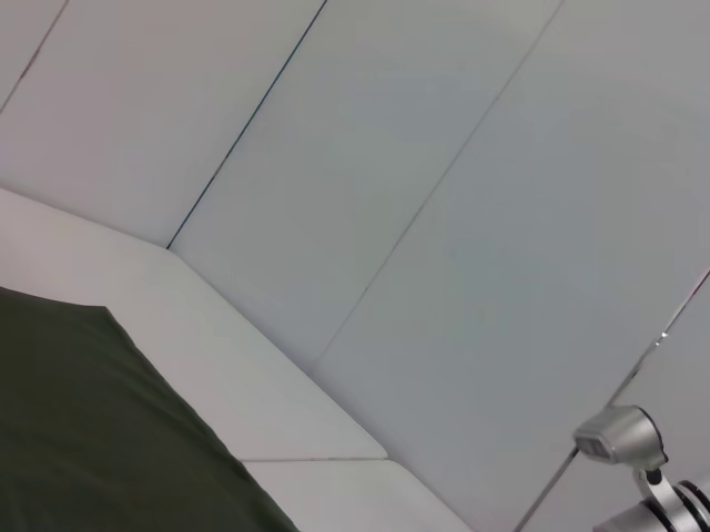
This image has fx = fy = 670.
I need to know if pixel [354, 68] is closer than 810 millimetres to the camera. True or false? False.
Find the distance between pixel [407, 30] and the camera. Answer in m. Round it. About 1.10 metres from the camera.
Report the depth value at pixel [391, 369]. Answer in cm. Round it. Pixel [391, 369] sits about 100 centimetres away.
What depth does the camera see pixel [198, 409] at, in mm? Depth: 696 millimetres.
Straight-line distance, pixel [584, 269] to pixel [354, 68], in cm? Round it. Around 51 centimetres, point to point.
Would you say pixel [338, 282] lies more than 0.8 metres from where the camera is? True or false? True.
